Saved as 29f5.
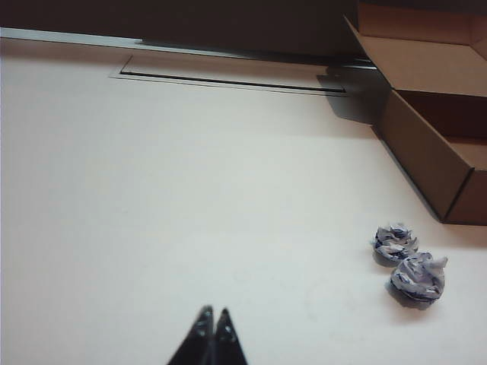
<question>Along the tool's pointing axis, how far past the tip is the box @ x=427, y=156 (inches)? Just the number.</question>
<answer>10.5</answer>
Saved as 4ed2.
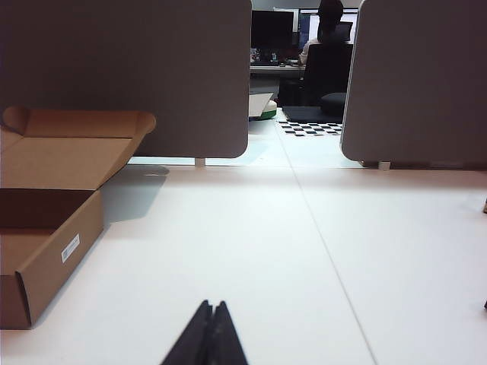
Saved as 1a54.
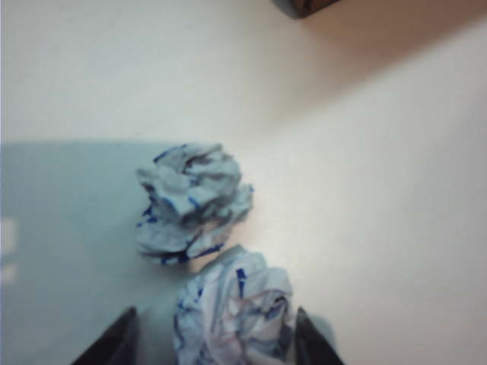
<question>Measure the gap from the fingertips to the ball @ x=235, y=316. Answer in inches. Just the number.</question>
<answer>0.3</answer>
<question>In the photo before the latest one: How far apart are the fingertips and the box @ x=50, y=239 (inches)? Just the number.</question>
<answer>12.5</answer>
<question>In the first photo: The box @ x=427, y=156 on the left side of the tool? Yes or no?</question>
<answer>No.</answer>
